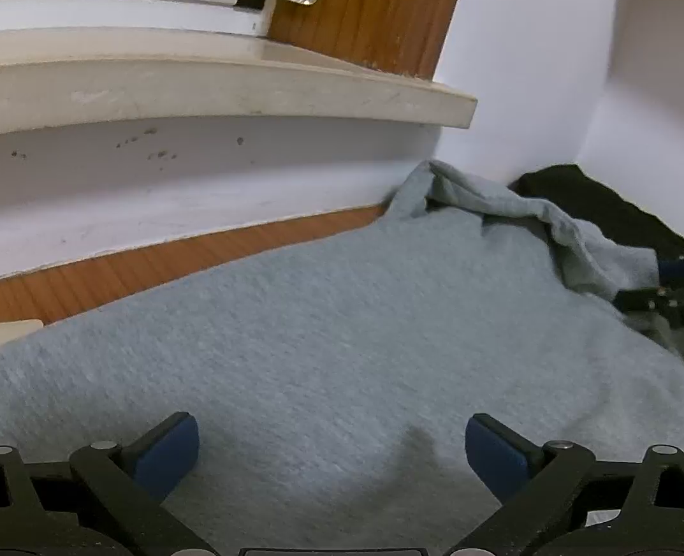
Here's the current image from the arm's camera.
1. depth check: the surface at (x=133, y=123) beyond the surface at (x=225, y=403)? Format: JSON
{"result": true}
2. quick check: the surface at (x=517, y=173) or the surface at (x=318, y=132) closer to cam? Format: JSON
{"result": "surface at (x=318, y=132)"}
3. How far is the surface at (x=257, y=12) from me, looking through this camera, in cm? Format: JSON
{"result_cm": 32.0}
